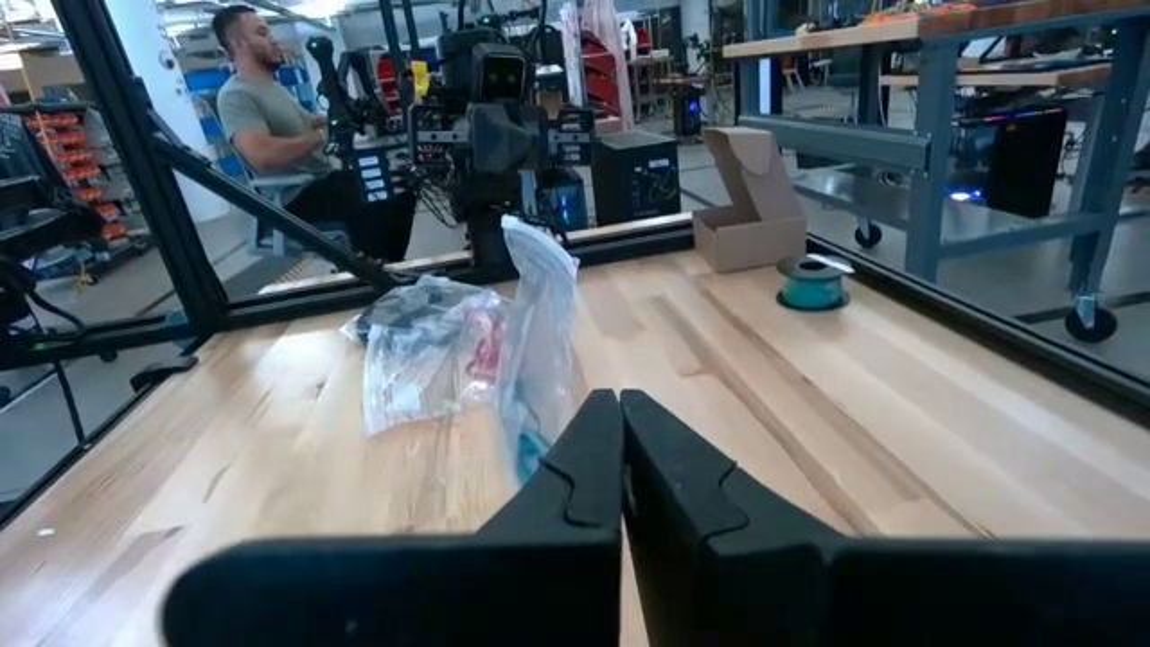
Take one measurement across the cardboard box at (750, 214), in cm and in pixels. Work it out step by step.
Real size ≈ 14.9 cm
Opposite edges: (750, 130), (750, 266)
Apparent size = 266 - 130 = 136 px
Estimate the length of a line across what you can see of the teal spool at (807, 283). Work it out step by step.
Real size ≈ 5.1 cm
Opposite edges: (784, 283), (841, 283)
Apparent size = 841 - 784 = 57 px
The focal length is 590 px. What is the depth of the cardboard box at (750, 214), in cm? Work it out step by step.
Distance from the camera = focal length × real size / apparent size = 590 × 14.9 / 136 = 64.6 cm
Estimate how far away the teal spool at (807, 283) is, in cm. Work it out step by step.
Distance from the camera = focal length × real size / apparent size = 590 × 5.1 / 57 = 52.8 cm
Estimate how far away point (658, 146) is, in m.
2.217
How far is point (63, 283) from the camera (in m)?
3.633
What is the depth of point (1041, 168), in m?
2.735
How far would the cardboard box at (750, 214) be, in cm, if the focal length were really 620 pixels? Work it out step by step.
Distance from the camera = focal length × real size / apparent size = 620 × 14.9 / 136 = 67.9 cm
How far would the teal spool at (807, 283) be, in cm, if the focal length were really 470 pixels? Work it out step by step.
Distance from the camera = focal length × real size / apparent size = 470 × 5.1 / 57 = 42.1 cm
